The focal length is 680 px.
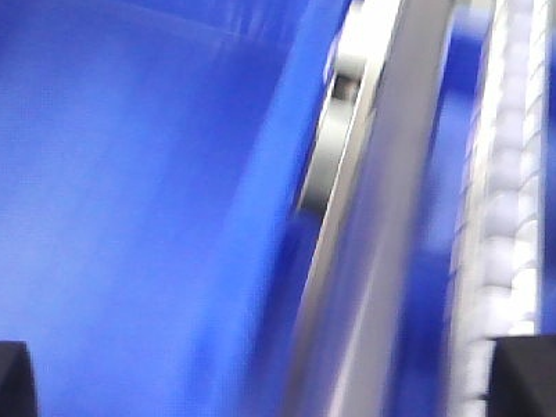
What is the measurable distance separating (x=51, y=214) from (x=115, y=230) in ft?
0.129

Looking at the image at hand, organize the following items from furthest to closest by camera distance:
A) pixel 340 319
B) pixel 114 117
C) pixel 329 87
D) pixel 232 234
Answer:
pixel 114 117, pixel 340 319, pixel 329 87, pixel 232 234

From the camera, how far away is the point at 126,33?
0.478m

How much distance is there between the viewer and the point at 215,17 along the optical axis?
1.560 feet

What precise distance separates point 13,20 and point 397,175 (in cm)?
28.9

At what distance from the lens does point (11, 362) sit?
104mm

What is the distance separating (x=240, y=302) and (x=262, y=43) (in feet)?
1.041

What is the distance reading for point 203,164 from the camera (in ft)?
1.391

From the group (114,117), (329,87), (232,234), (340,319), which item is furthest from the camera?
(114,117)

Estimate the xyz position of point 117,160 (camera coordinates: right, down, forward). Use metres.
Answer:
(-0.099, -0.030, 0.420)

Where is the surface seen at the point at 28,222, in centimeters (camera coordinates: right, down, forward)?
(-14.4, 0.8, 39.1)

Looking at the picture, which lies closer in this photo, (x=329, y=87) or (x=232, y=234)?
(x=232, y=234)

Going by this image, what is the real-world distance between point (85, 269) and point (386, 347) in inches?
6.55

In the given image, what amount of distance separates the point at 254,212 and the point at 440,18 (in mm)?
336

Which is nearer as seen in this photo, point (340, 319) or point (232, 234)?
point (232, 234)

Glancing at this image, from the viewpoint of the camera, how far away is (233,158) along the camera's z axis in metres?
0.430

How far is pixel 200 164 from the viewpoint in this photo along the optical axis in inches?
16.68

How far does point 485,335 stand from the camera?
384 millimetres

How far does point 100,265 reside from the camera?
37.8 centimetres

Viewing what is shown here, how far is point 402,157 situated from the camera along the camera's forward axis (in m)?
0.413

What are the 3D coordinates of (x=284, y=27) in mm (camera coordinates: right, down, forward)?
(5, -125, 469)

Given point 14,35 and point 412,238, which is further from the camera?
point 14,35

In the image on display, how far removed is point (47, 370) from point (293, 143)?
0.193 m
